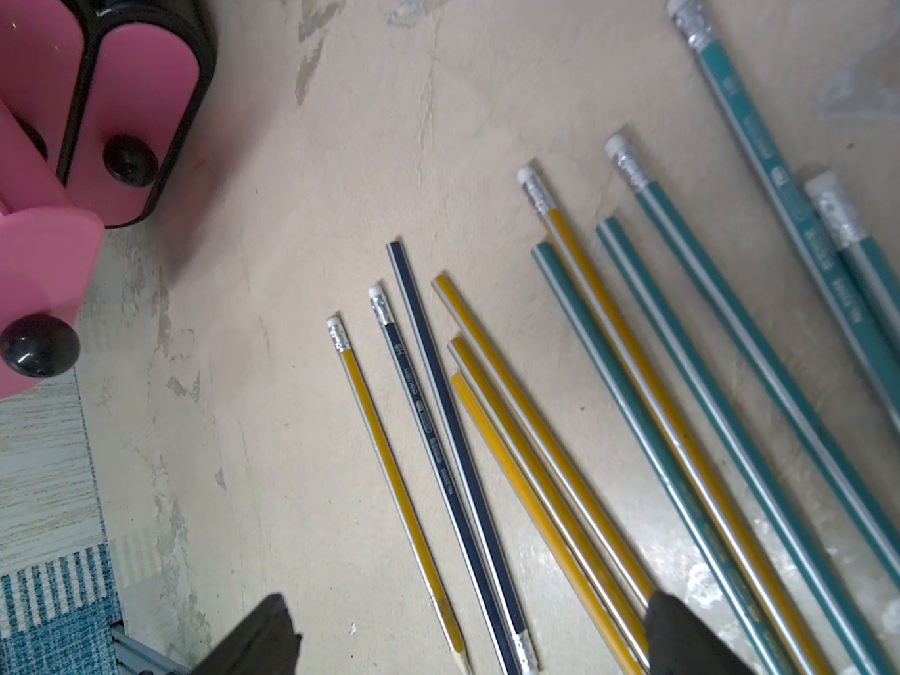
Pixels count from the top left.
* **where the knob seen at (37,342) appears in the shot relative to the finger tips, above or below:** above
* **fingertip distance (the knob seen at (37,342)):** 10.3 inches
